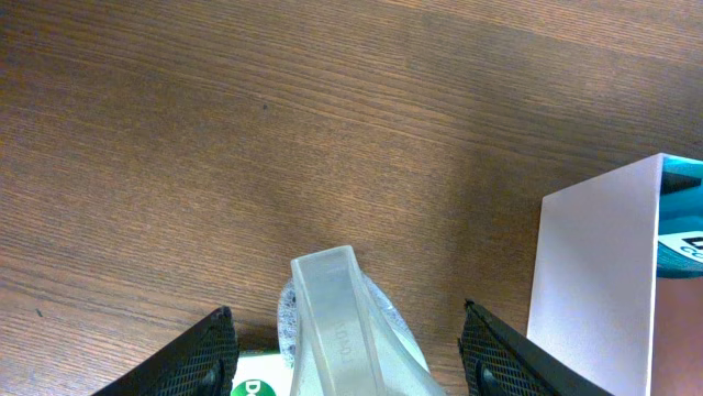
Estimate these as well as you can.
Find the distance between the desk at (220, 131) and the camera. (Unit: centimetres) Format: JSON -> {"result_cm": 25.1}
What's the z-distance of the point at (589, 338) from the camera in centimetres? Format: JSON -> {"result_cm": 16.9}
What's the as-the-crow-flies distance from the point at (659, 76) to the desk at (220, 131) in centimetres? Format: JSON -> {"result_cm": 32.8}
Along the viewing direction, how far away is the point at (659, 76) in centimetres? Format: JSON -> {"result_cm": 26.6}
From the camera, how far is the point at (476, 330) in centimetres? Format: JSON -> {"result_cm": 8.6}
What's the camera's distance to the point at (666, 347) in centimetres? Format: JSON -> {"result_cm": 22.4}
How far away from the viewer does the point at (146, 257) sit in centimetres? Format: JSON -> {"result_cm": 23.1}
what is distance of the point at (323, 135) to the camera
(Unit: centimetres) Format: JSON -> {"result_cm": 25.1}
